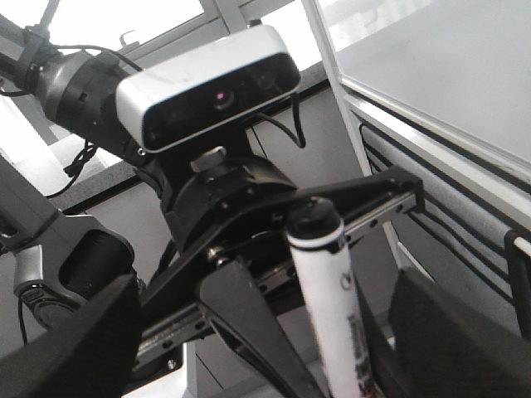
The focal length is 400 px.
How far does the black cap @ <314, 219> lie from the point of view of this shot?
10.2 centimetres.
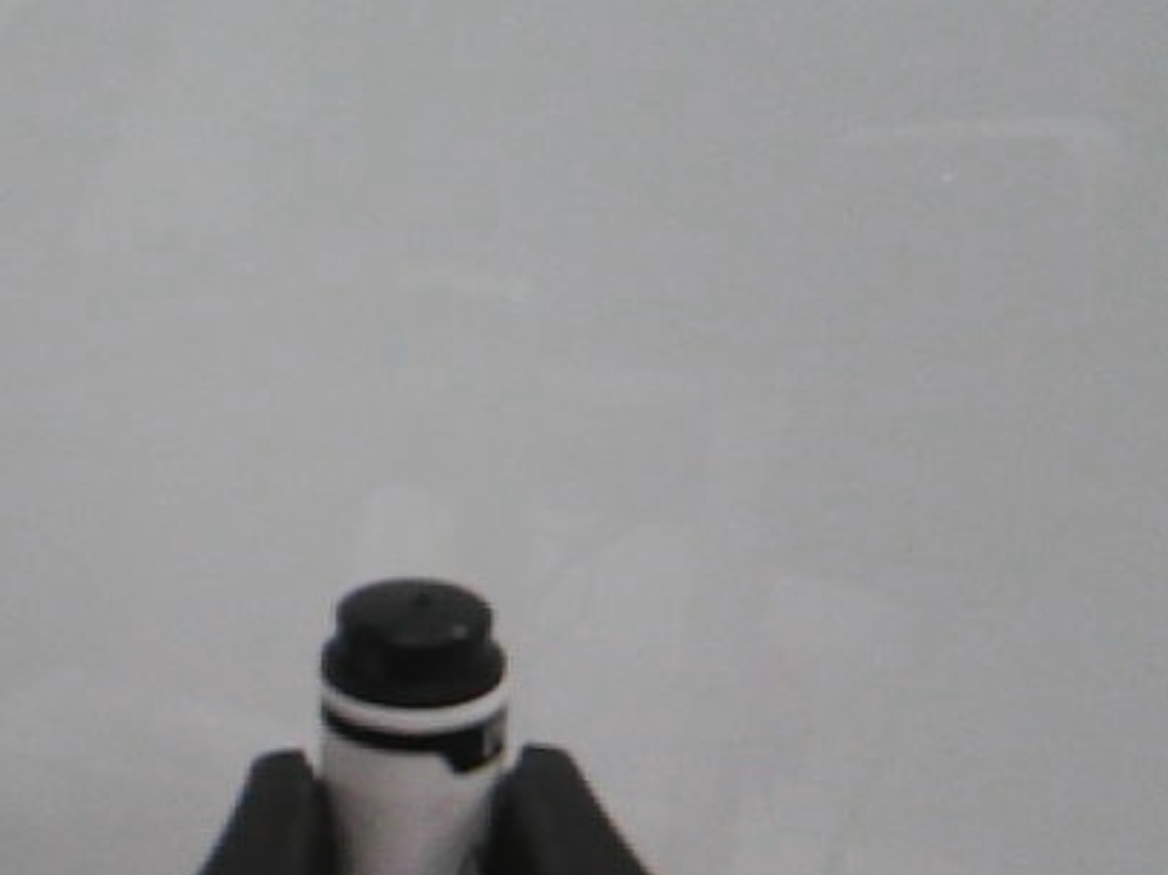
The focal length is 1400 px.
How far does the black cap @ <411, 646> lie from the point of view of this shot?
11.2 centimetres.
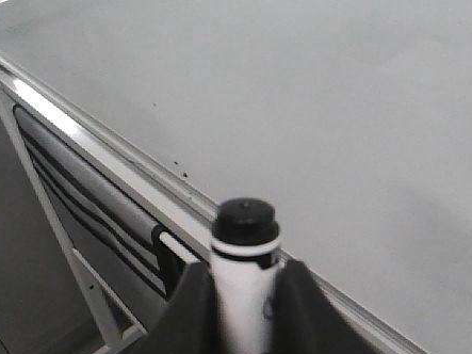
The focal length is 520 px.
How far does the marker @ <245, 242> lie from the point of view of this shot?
10.4 centimetres.
